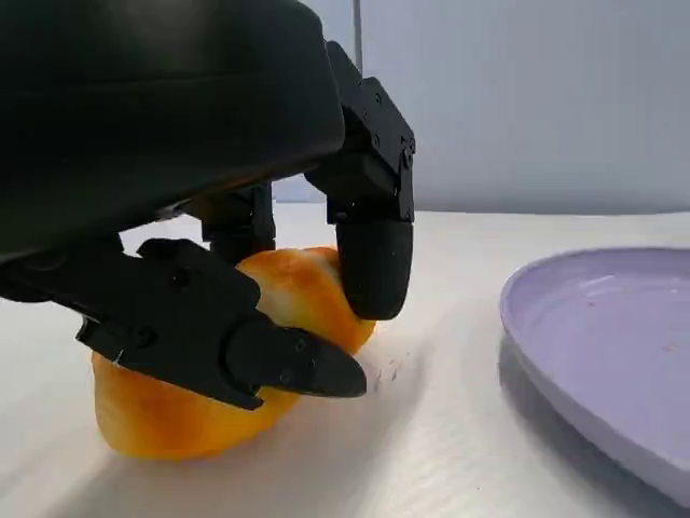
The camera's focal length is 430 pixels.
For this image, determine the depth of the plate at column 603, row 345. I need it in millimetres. 189mm, roughly.
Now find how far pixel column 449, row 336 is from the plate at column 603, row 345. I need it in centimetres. Roughly 6.8cm in a straight line.
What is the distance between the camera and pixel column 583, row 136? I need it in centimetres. Close to 40.8cm.
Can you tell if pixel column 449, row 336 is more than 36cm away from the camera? No.
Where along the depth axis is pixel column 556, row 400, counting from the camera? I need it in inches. Somewhere near 5.3in.
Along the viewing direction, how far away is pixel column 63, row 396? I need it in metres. 0.173m from the camera.
